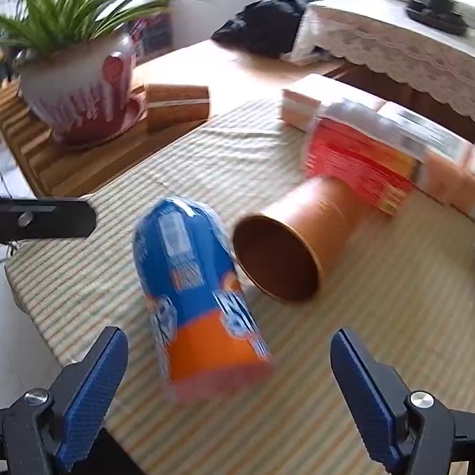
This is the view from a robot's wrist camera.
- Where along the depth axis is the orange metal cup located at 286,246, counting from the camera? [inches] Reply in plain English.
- The camera sees the orange metal cup located at 286,246 at a depth of 9.6 inches.
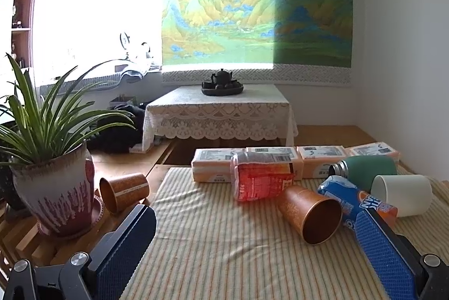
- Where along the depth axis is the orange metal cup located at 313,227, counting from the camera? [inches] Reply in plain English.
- The camera sees the orange metal cup located at 313,227 at a depth of 13.7 inches.
